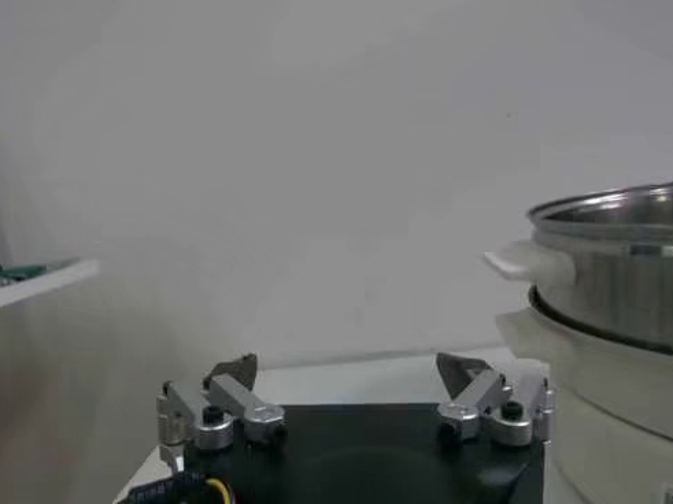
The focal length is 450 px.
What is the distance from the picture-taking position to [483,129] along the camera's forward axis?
0.62 m

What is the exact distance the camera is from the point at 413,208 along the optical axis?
650mm

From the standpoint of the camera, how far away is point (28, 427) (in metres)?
0.77

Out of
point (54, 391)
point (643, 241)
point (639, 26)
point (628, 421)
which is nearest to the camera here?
point (643, 241)

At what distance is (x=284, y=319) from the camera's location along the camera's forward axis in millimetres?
696

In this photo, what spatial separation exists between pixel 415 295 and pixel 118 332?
0.48m

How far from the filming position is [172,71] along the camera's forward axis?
64.9 centimetres

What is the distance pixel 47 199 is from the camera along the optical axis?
0.70 metres

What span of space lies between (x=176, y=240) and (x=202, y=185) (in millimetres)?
96

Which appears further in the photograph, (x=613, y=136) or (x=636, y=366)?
(x=613, y=136)

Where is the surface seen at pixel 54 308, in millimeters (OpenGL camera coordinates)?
(-469, -94, -729)

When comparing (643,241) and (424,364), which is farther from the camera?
(424,364)

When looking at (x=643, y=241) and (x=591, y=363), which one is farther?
(x=591, y=363)

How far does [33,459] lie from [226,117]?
27.38 inches

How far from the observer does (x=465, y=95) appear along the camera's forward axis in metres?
0.62

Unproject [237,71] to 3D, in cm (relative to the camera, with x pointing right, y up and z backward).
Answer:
(-14.1, 25.7, -64.1)

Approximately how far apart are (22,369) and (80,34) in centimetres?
55.6

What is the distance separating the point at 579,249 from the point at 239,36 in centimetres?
54.1

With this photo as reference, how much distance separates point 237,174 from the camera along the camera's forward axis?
0.67m

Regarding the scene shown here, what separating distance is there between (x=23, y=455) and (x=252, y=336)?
0.49 meters

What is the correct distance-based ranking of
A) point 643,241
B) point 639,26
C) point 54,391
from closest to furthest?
point 643,241, point 639,26, point 54,391

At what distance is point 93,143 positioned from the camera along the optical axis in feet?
2.22

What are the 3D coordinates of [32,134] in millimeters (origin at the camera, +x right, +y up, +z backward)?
(-474, 182, -684)
